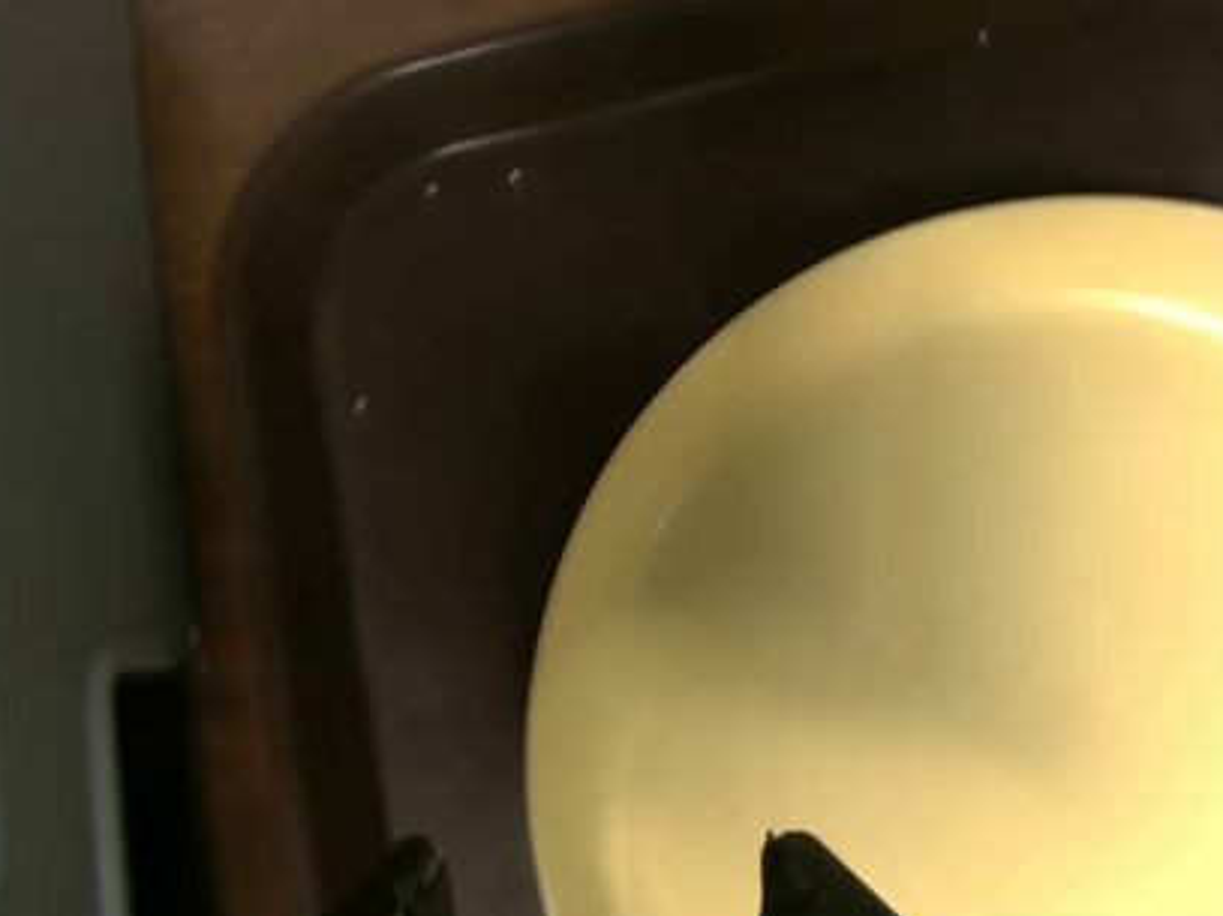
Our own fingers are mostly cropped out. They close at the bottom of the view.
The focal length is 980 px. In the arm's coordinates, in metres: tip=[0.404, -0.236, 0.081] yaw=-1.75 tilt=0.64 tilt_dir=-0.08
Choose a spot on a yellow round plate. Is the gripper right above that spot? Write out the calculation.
Yellow round plate: pixel (1050, 599)
Where the gripper would land: (618, 812)
Error right in the image ≈ 0.076 m
Error up in the image ≈ 0.038 m
Image right, in the arm's axes = (cos(yaw), sin(yaw)) = (cos(-1.75), sin(-1.75)) = (-0.178, -0.984)
Image up, in the arm's axes = (-sin(yaw), cos(yaw)) = (0.984, -0.178)
Move = error right · image right + error up · image up = 0.076 · (-0.178, -0.984) + 0.038 · (0.984, -0.178) = (0.024, -0.082) m
Goal = tip + move = (0.404, -0.236) + (0.024, -0.082) = (0.428, -0.318) m
Distance to move = √(0.024² + (-0.082)²) = 0.085 m
Lined up (within 0.02 m)? 0.085 ≥ 0.02, so no
